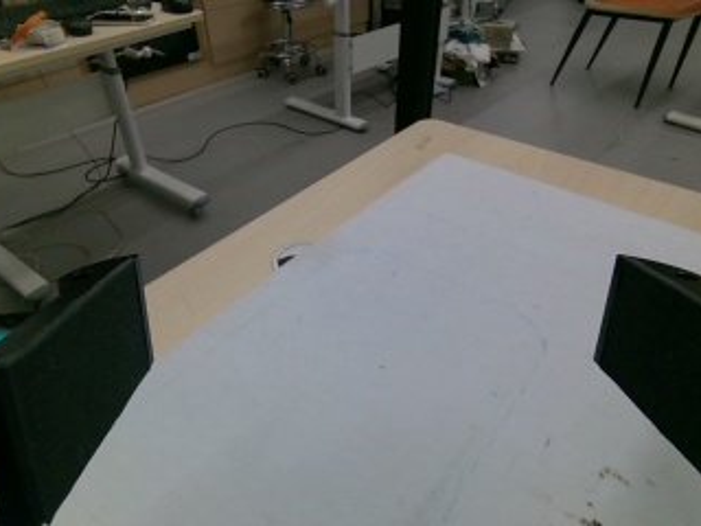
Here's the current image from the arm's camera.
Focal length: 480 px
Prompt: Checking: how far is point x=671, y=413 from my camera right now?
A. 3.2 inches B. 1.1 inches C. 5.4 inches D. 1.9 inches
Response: A. 3.2 inches

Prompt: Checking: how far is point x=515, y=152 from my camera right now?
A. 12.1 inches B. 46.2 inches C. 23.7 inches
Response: C. 23.7 inches

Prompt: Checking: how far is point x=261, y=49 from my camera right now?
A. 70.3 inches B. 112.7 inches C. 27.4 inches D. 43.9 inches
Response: B. 112.7 inches

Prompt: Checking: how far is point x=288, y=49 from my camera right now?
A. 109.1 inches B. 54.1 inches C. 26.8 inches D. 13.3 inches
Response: A. 109.1 inches

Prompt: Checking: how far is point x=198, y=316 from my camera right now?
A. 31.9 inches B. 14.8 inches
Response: B. 14.8 inches

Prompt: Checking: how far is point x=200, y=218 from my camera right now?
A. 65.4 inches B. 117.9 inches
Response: A. 65.4 inches

